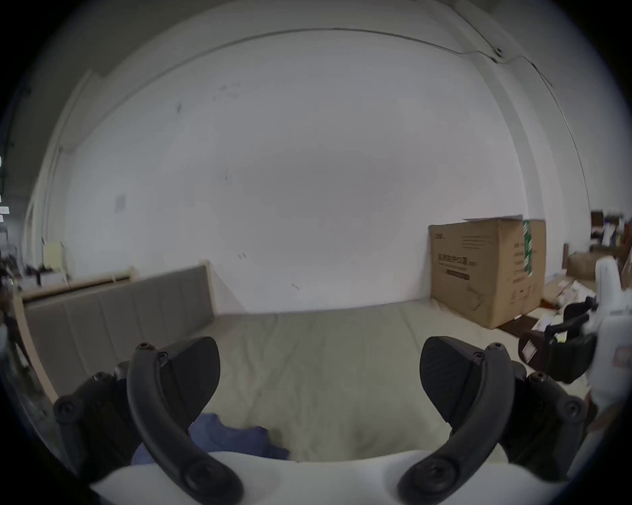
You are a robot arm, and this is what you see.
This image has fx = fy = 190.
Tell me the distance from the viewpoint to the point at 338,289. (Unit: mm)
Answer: 1188 mm, roughly.
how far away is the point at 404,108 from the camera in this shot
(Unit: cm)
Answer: The camera is 106.9 cm from the point at 404,108.
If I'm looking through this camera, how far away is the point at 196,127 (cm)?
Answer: Around 113.5 cm.
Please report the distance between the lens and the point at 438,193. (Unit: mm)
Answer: It's about 1117 mm away.
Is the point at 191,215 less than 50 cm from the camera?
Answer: No
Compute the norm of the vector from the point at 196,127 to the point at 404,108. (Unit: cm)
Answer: Estimated: 163.9 cm.
